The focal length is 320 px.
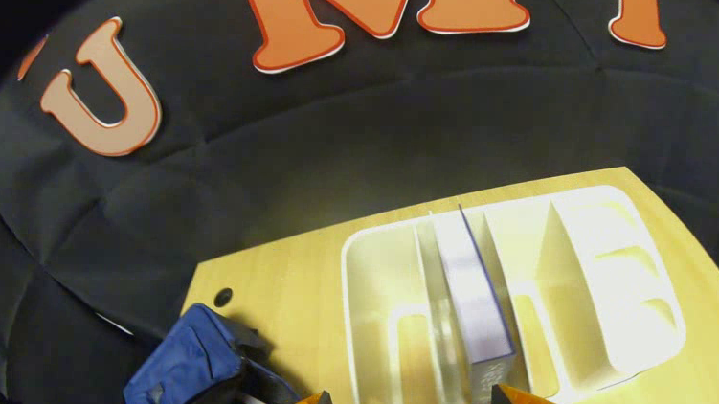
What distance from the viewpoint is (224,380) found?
302 mm

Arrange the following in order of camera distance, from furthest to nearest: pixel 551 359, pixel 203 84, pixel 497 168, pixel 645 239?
1. pixel 497 168
2. pixel 203 84
3. pixel 551 359
4. pixel 645 239

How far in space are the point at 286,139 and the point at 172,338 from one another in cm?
41.8

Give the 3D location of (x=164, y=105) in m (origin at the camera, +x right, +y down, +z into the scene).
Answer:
(-0.313, -0.194, 0.401)

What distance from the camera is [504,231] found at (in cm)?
33.8

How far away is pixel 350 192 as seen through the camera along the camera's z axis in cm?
59.0

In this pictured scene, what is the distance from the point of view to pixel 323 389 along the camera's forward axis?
1.203ft

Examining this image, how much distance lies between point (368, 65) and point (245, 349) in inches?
19.28

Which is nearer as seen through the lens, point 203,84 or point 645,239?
point 645,239

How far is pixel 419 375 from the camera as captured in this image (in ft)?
1.119

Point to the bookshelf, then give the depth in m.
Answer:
(376, 294), 0.406 m

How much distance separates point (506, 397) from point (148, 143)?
1.995 ft

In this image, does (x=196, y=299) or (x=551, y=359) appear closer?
(x=551, y=359)

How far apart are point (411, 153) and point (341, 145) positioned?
4.63 inches

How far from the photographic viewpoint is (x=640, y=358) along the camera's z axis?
0.153m

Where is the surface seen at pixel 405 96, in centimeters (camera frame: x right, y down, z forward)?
(6.2, -18.0, 43.0)

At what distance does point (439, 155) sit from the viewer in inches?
20.47

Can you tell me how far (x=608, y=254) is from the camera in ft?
0.808
